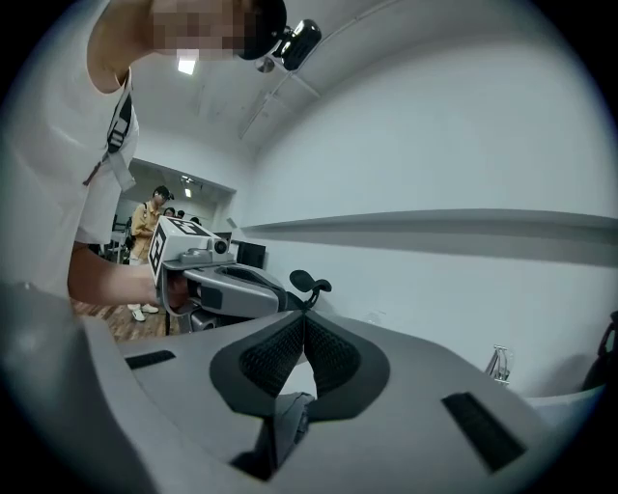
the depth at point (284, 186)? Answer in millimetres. Depth: 1409 millimetres.
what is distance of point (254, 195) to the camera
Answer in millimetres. 2052 millimetres or so.
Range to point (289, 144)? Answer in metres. 1.54 metres.
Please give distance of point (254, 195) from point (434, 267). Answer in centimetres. My estimate is 219 centimetres.
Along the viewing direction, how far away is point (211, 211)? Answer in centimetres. Somewhere near 565 centimetres.
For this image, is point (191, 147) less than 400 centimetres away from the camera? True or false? true
